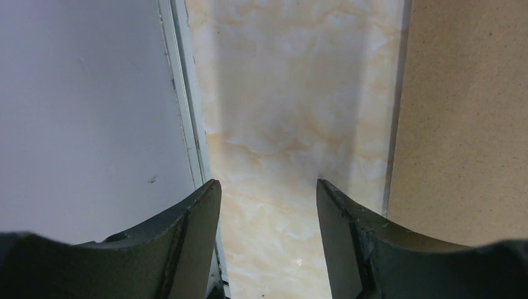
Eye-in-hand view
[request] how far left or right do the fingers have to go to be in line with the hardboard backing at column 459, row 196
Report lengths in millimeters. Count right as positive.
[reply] +87
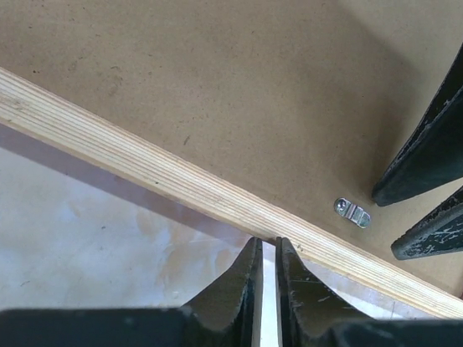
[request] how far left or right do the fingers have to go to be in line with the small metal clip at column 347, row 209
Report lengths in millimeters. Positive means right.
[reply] +39
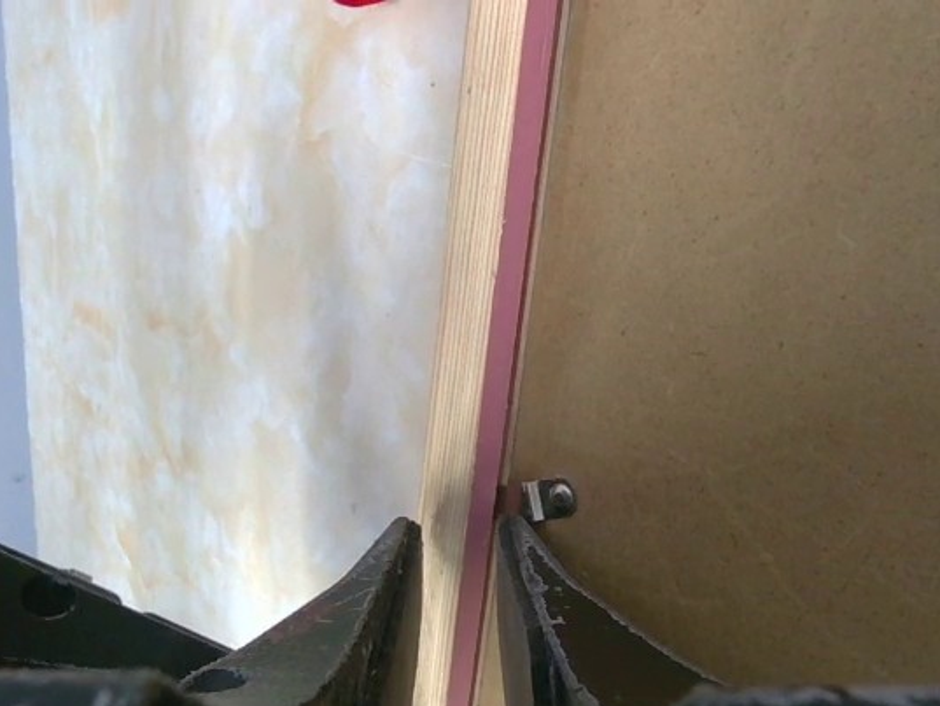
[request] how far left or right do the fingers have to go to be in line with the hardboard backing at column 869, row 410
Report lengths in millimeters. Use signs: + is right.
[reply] +56
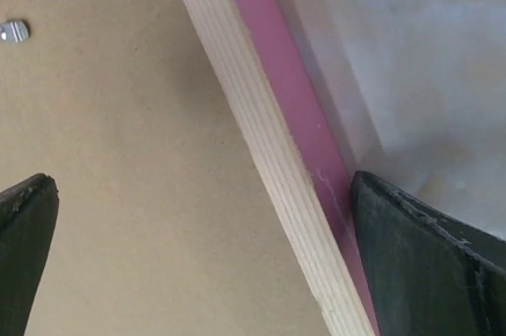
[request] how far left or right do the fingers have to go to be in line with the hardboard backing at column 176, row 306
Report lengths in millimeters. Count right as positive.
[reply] -13
